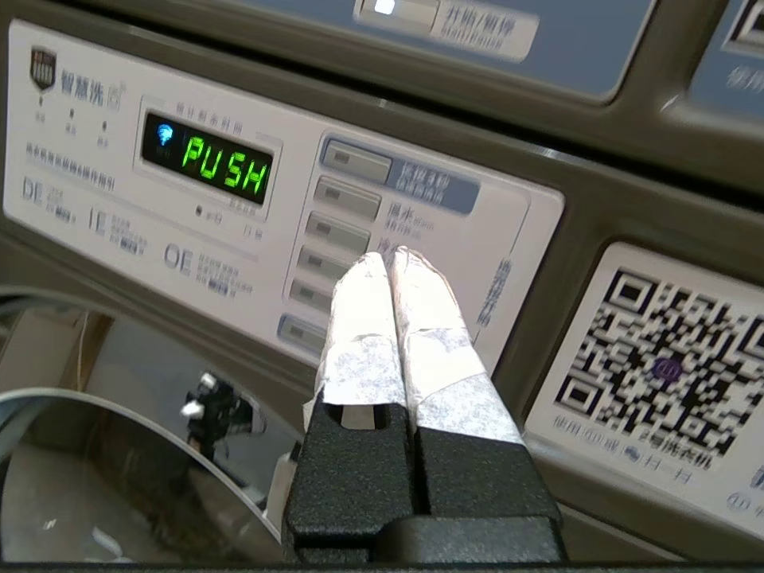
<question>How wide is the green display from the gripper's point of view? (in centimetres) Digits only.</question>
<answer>2.2</answer>
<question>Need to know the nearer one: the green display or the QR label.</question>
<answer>QR label</answer>
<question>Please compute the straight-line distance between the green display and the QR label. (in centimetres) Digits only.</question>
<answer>20.1</answer>
